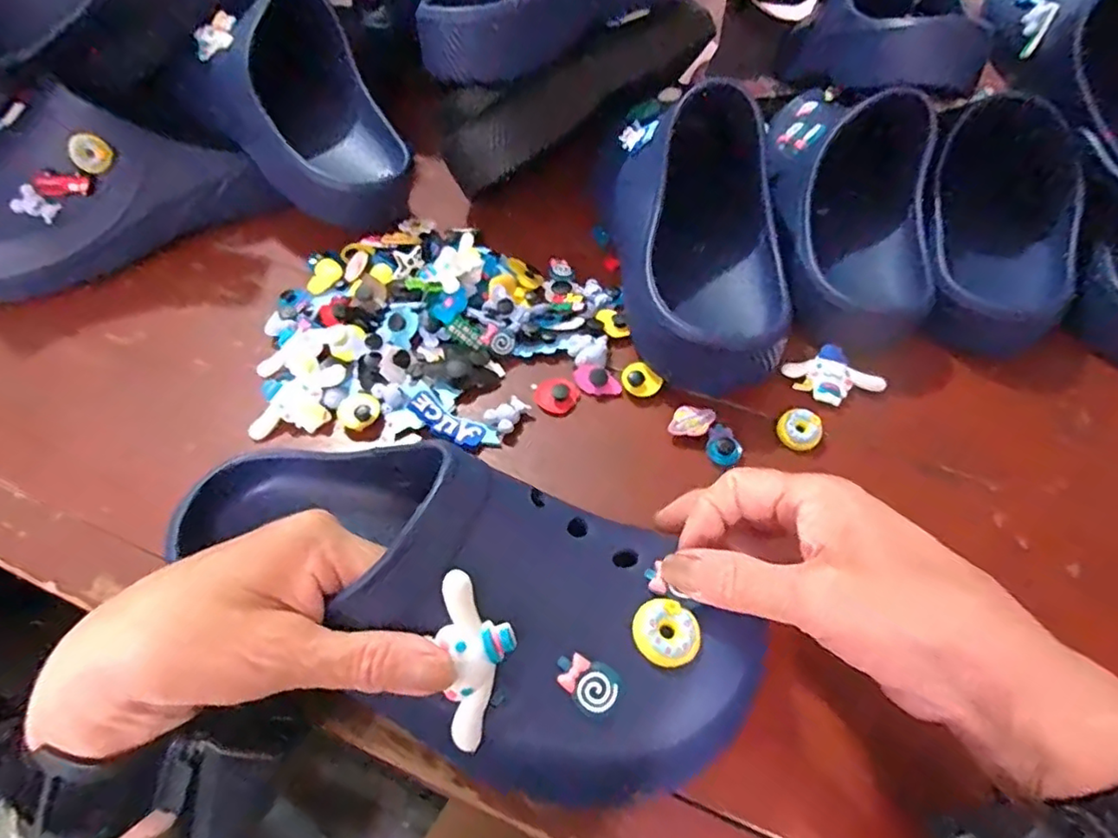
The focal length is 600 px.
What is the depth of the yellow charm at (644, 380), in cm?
36.3
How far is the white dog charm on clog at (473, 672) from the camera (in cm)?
21.2
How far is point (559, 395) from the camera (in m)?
0.360
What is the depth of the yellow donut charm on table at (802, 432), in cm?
33.8
